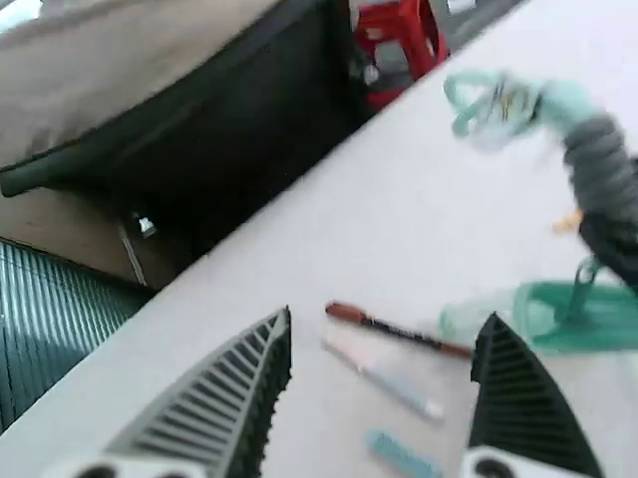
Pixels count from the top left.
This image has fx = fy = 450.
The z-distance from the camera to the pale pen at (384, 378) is 427 millimetres.
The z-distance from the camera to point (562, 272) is 411 millimetres.
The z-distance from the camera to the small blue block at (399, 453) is 390 millimetres.
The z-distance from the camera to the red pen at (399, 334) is 446 millimetres.
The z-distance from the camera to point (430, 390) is 407 millimetres.
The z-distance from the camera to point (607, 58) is 518 millimetres.
